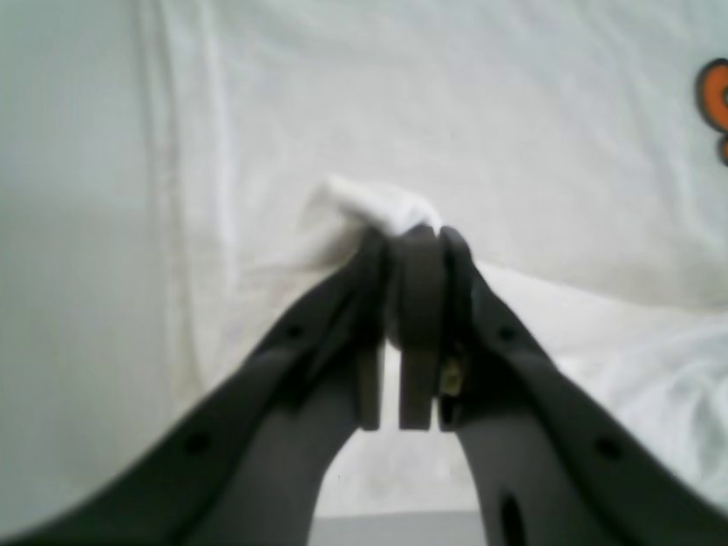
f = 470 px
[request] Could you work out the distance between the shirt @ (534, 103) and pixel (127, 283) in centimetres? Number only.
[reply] 18.4
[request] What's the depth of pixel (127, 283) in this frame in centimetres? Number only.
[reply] 18.9
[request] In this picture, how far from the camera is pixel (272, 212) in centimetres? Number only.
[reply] 19.6
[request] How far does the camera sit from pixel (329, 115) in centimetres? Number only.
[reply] 20.4
